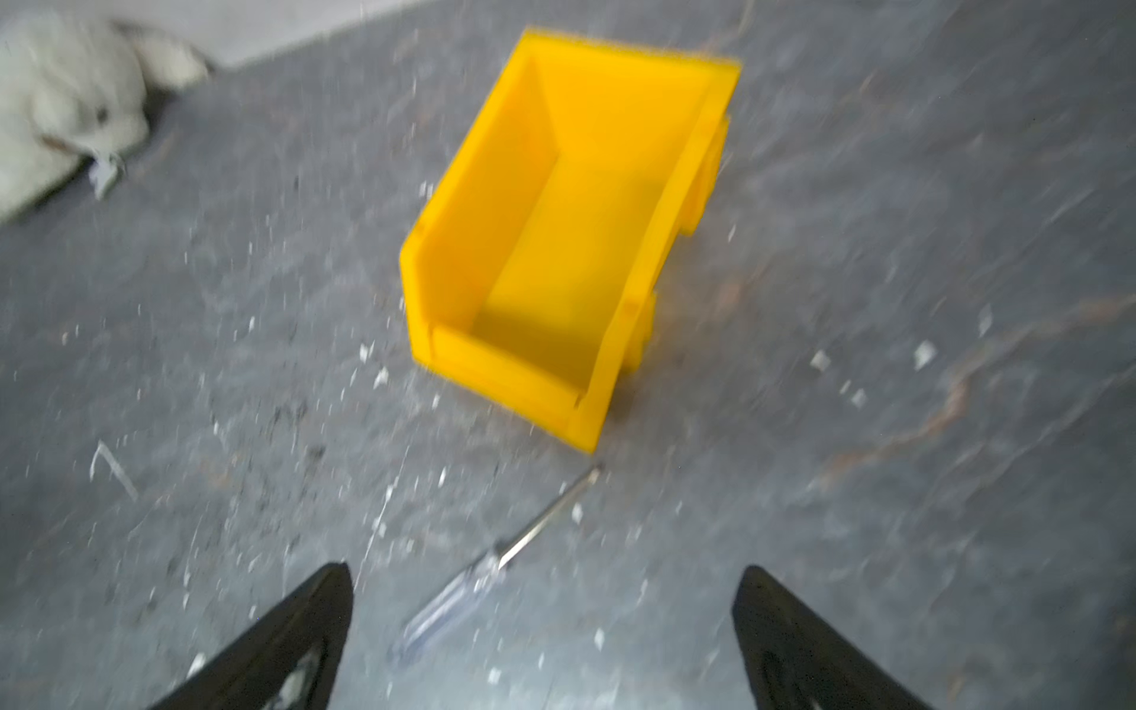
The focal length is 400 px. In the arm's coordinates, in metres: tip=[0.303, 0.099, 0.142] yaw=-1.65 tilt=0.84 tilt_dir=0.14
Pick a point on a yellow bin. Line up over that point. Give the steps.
Yellow bin: at (581, 173)
Going straight down, the gripper lands at: (615, 543)
Offset right in the picture ≈ -0.013 m
Offset up in the picture ≈ 0.226 m
Picture right, in the arm's axes = (cos(yaw), sin(yaw)) = (cos(-1.65), sin(-1.65)) = (-0.079, -0.997)
Picture up, in the arm's axes = (-sin(yaw), cos(yaw)) = (0.997, -0.079)
Move = offset right × picture right + offset up × picture up = -0.013 × (-0.079, -0.997) + 0.226 × (0.997, -0.079) = (0.226, -0.005) m
Goal = tip + move = (0.303, 0.099) + (0.226, -0.005) = (0.529, 0.094) m
Length of the move = √(0.226² + (-0.005)²) = 0.226 m
Lined up already (within 0.02 m)? 0.226 ≥ 0.02, so no
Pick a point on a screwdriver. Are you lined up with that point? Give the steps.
Screwdriver: at (459, 597)
Going straight down, the gripper lands at: (615, 543)
Offset right in the picture ≈ -0.090 m
Offset up in the picture ≈ -0.029 m
Picture right, in the arm's axes = (cos(yaw), sin(yaw)) = (cos(-1.65), sin(-1.65)) = (-0.079, -0.997)
Picture up, in the arm's axes = (-sin(yaw), cos(yaw)) = (0.997, -0.079)
Move = offset right × picture right + offset up × picture up = -0.090 × (-0.079, -0.997) + (-0.029) × (0.997, -0.079) = (-0.022, 0.092) m
Goal = tip + move = (0.303, 0.099) + (-0.022, 0.092) = (0.281, 0.191) m
Length of the move = √((-0.022)² + 0.092²) = 0.095 m
Lined up (within 0.02 m)? 0.095 ≥ 0.02, so no
